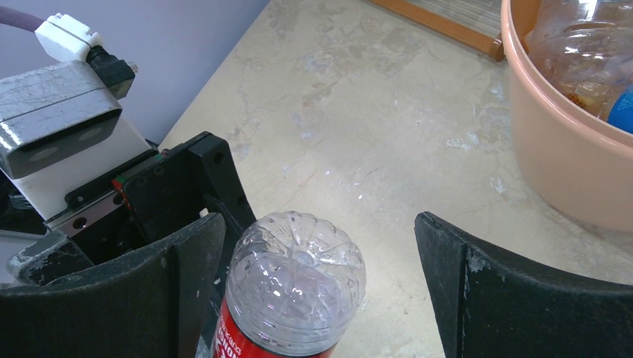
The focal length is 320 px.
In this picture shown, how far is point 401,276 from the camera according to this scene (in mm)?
422

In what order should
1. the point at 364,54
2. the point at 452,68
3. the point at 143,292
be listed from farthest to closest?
the point at 364,54 > the point at 452,68 > the point at 143,292

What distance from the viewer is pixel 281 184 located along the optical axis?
0.556m

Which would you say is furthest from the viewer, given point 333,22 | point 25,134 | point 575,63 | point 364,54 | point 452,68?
point 333,22

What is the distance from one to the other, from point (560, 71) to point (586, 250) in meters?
0.253

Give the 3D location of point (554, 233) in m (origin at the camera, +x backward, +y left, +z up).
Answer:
(-0.359, -0.261, -0.057)

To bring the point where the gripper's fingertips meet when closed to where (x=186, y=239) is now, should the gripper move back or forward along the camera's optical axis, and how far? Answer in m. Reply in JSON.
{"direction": "back", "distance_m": 0.041}

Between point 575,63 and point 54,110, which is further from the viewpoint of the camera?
point 575,63

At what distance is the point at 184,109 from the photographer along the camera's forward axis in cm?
76.5

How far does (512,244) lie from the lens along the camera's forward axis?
0.375 metres

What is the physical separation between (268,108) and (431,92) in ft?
0.992

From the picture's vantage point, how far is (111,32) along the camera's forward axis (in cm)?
58.7

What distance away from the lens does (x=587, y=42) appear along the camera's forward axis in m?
0.174

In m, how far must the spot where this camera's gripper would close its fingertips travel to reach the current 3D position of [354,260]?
0.027

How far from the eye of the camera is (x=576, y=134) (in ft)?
0.588

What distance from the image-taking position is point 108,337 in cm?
6.9

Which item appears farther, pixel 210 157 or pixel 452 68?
pixel 452 68

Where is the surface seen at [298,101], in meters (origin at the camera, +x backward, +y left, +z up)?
(-0.590, 0.043, 0.149)

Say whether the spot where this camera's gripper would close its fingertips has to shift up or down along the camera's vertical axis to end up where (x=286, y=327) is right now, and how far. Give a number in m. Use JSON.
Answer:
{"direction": "down", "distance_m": 0.045}

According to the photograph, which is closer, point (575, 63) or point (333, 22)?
point (575, 63)

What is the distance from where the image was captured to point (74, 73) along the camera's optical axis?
0.125 meters

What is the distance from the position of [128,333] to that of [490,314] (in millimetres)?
91

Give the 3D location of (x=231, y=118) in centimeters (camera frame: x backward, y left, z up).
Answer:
(-66.2, 18.6, 13.2)

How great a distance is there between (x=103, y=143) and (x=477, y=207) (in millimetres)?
393

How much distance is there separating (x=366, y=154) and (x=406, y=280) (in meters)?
0.192

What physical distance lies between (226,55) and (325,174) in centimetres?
42.9

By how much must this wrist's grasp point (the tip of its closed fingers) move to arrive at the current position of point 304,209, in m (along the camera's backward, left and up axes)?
(-0.369, 0.027, -0.026)
